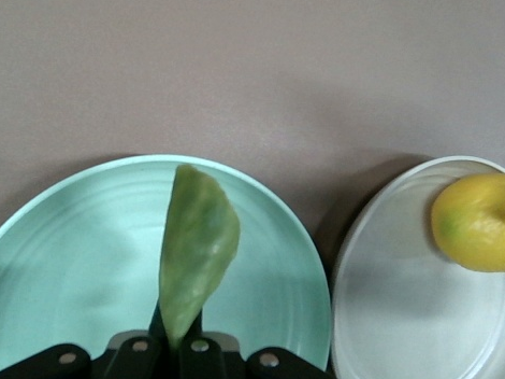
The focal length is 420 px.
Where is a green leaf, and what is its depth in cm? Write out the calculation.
Pixel: (201, 224)
Edge pixels: (185, 333), (211, 176)
Span in the image = √((211 − 185)² + (333 − 176)²) = 159 px
True span ≈ 5.2 cm
Depth = focal length × true span ÷ span in the image = 420 × 5.2 ÷ 159 = 13.7 cm
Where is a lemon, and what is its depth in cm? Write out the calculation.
Pixel: (476, 232)
Edge pixels: (488, 173), (488, 270)
Span in the image = 270 − 173 = 97 px
True span ≈ 6.0 cm
Depth = focal length × true span ÷ span in the image = 420 × 6.0 ÷ 97 = 26.0 cm
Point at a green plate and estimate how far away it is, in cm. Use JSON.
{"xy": [66, 272], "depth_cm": 20.3}
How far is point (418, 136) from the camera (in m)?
0.285
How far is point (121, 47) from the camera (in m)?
0.216
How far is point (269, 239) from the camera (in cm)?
22.8
